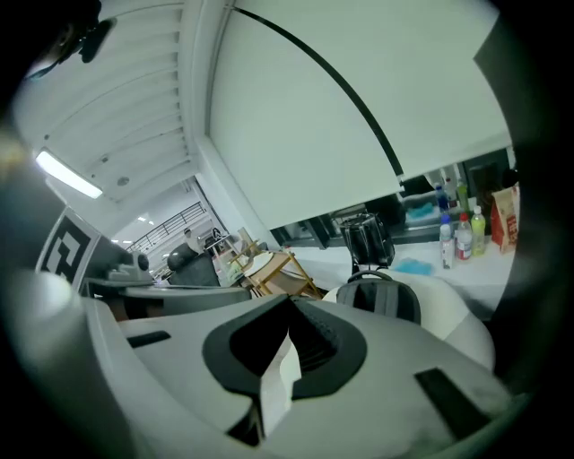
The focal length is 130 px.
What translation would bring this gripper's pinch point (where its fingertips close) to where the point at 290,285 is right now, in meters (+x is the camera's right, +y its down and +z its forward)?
(0.017, 0.361, 0.833)

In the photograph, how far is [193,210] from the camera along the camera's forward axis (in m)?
5.384

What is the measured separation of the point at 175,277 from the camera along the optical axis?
1.019 meters

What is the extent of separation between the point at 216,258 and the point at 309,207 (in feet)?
8.483

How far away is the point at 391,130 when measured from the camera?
38.5cm

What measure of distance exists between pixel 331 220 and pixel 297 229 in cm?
90.0

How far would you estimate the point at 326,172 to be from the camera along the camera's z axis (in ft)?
2.415

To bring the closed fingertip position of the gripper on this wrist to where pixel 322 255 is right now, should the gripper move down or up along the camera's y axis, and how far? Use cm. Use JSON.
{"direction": "down", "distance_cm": 19.3}

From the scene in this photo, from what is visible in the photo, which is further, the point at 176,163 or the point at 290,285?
the point at 176,163

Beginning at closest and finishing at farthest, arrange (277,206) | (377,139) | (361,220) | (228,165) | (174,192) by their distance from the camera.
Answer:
(377,139), (361,220), (277,206), (228,165), (174,192)

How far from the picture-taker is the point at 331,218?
128.6 centimetres

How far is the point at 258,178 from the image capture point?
1.324m

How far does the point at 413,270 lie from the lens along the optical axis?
1.553 feet

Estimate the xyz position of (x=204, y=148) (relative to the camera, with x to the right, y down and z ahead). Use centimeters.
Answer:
(-122.3, -117.3, 163.2)

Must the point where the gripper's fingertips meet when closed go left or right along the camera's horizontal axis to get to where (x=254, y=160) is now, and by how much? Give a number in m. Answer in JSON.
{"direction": "left", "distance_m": 0.322}

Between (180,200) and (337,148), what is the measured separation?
22.522 ft

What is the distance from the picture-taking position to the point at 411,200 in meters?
0.865

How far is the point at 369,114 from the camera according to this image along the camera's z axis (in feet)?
1.335

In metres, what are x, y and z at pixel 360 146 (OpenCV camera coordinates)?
(0.321, -0.369, 0.516)

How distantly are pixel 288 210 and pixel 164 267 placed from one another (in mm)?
5665

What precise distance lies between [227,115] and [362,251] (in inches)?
66.57

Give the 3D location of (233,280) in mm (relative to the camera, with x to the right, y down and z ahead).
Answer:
(-820, 771, 1872)

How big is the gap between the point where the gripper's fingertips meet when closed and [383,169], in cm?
65.8

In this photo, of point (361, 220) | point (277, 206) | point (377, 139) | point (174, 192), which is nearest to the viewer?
point (377, 139)

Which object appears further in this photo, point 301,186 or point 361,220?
point 301,186

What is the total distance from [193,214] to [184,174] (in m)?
3.783

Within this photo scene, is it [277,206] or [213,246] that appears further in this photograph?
[213,246]
